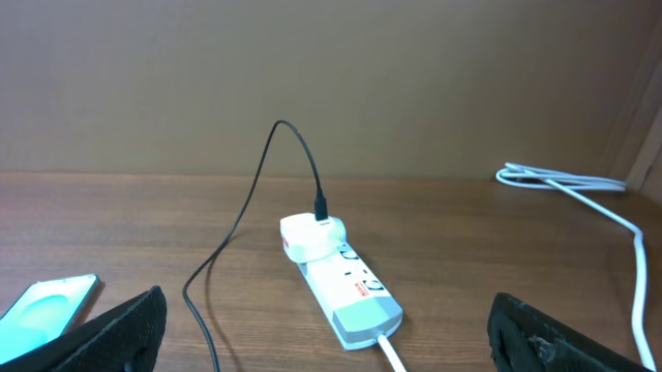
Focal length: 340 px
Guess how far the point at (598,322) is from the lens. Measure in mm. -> 327 millimeters
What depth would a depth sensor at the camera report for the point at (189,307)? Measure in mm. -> 341 millimeters
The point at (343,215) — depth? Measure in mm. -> 514 millimeters
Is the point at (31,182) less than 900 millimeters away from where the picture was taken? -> yes
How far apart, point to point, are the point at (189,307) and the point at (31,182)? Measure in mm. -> 509 millimeters
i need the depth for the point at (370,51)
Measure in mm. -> 552 millimeters
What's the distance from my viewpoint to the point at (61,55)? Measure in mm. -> 564 millimeters
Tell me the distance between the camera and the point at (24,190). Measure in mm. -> 584 millimeters
